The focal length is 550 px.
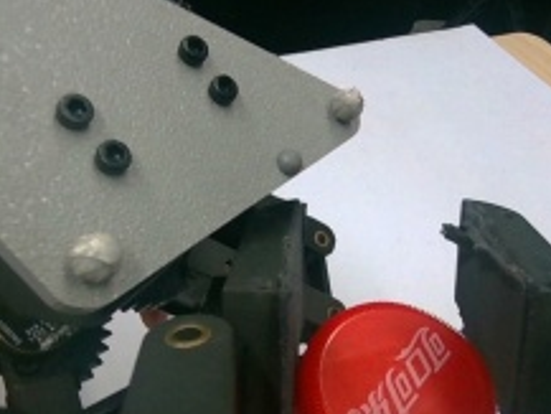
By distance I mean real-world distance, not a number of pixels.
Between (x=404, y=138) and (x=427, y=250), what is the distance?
0.116 m

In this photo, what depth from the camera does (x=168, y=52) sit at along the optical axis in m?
0.071

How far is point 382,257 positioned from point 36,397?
27.9 centimetres

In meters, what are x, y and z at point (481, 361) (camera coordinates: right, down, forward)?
(0.035, 0.026, 0.090)

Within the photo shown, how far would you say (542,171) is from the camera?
1.350 feet

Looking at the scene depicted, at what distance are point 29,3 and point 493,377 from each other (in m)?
0.090

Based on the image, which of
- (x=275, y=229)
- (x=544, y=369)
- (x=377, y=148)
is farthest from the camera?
(x=377, y=148)

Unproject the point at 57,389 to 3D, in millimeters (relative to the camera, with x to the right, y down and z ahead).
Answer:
(-35, 30, 92)

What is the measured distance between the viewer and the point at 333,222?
36.9cm

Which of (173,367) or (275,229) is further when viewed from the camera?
(275,229)

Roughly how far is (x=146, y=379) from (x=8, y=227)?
0.090 feet

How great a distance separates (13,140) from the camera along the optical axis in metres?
0.061

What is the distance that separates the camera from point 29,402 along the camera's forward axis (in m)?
0.089

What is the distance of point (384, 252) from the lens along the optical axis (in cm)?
35.2

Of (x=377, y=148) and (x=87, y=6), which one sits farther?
(x=377, y=148)

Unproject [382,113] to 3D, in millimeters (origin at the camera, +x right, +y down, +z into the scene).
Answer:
(90, -79, 456)

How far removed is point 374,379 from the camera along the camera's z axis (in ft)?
0.255

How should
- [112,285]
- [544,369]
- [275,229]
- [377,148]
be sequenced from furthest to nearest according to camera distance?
[377,148] → [275,229] → [544,369] → [112,285]

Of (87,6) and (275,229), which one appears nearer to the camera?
(87,6)

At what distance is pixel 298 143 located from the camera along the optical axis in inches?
2.95

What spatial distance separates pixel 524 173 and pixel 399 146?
9.8cm

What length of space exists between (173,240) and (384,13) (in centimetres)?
136.6

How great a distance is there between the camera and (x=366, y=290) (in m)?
0.330
